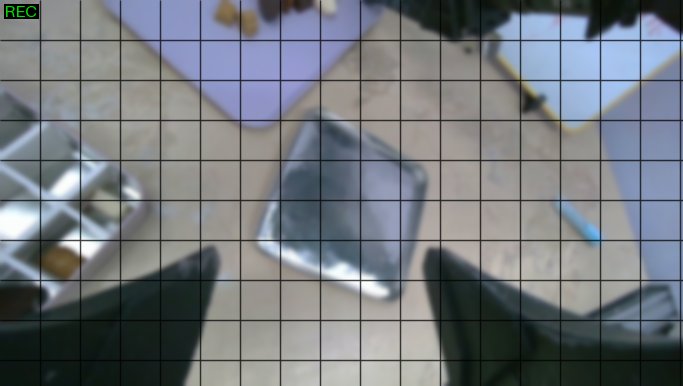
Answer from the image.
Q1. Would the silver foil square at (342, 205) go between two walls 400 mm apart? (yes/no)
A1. Yes.

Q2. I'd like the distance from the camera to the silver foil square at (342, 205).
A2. About 407 mm.

